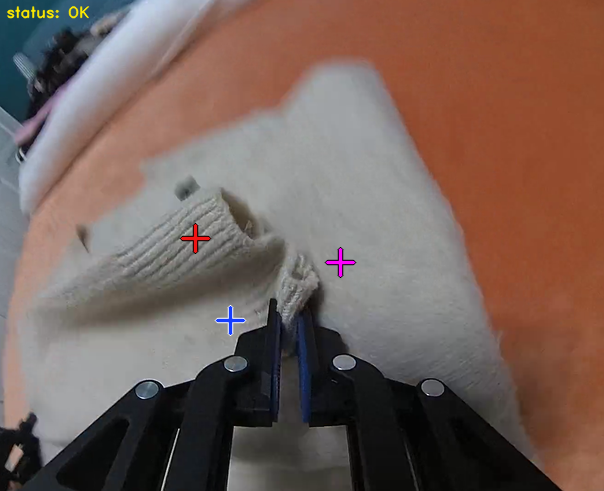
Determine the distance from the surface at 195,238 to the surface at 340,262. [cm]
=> About 6.9 cm.
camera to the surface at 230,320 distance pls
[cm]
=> About 13.3 cm.
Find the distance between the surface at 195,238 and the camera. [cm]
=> About 13.0 cm.
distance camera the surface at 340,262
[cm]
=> About 12.2 cm.
